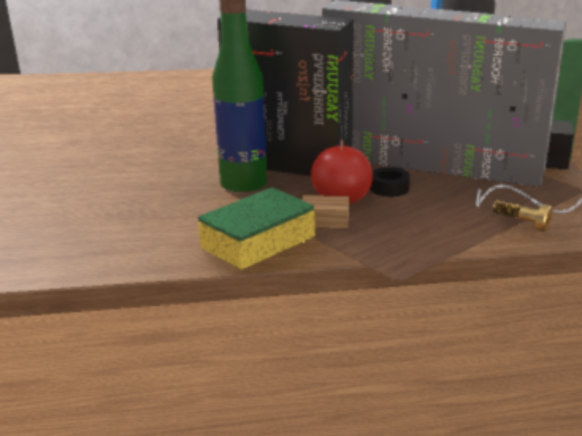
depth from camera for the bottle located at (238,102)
0.979 meters
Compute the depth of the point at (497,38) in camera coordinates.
0.974 meters
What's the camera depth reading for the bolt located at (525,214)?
0.917 meters
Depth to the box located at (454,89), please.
1.020 meters
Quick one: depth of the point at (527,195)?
0.997 meters
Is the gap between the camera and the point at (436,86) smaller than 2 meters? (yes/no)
yes
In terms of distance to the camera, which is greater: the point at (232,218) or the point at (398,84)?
the point at (398,84)
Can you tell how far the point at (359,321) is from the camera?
2.406 meters
